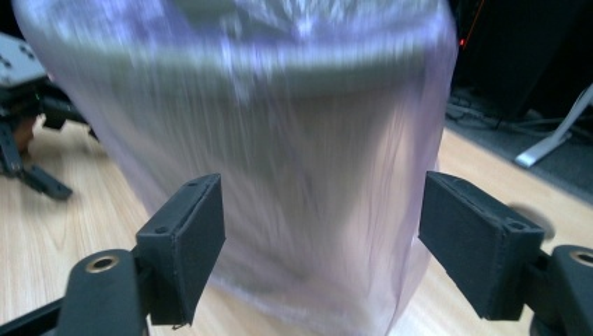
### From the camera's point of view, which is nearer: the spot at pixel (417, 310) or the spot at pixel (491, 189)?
The spot at pixel (417, 310).

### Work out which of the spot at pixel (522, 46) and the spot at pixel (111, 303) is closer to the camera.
The spot at pixel (111, 303).

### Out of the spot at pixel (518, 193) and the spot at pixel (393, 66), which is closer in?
The spot at pixel (393, 66).

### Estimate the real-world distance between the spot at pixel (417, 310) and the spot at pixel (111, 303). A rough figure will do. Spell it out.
Twenty-five centimetres.

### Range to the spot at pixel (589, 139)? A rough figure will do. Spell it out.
One hundred fifty-eight centimetres.

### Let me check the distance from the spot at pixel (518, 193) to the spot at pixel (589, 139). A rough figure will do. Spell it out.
One hundred seventy-eight centimetres.

